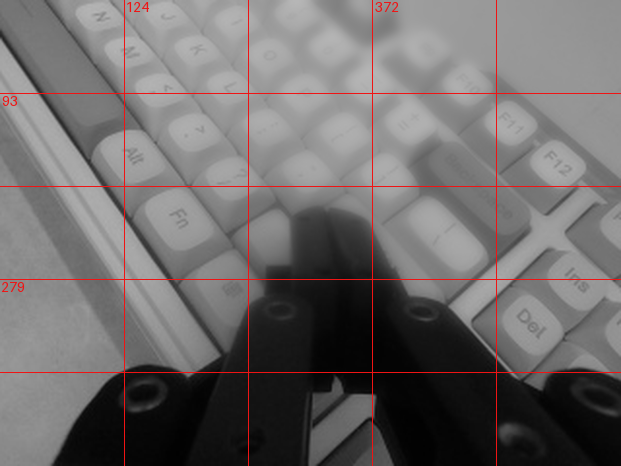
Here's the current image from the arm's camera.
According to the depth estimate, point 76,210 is 11.2 cm from the camera.
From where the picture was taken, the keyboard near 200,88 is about 13.0 cm away.
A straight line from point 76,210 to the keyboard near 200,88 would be 5.2 cm long.
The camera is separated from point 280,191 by 11.9 cm.
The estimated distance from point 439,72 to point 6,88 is 14.0 cm.
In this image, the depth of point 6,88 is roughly 12.5 cm.
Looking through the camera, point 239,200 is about 11.2 cm away.
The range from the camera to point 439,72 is 14.5 cm.
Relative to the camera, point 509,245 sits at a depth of 12.8 cm.
